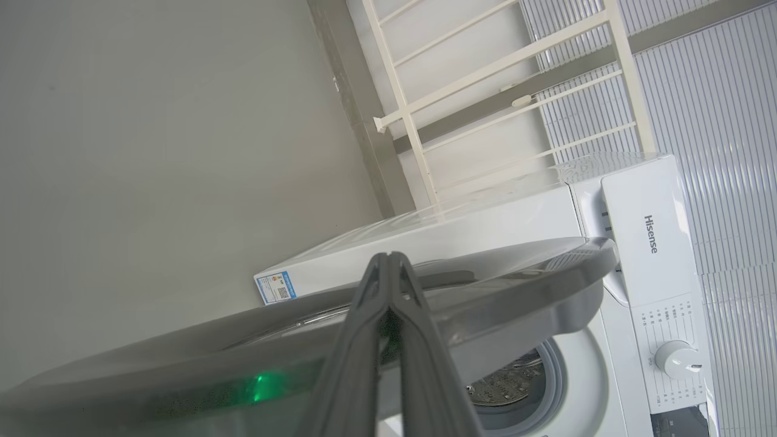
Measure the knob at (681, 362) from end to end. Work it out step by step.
Physical size: about 5.3 cm
Edge pixels: (660, 347), (696, 373)
Size in pixels = sqrt((696 - 660)^2 + (373 - 347)^2) = 44 px
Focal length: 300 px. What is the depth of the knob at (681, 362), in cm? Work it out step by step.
Depth = focal length * physical size / size in pixels = 300 * 5.3 / 44 = 36.1 cm
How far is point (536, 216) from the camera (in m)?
0.375
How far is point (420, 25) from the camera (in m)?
0.978
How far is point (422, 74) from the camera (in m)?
1.017
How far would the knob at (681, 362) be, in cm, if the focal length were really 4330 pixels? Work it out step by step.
Depth = focal length * physical size / size in pixels = 4330 * 5.3 / 44 = 521.6 cm
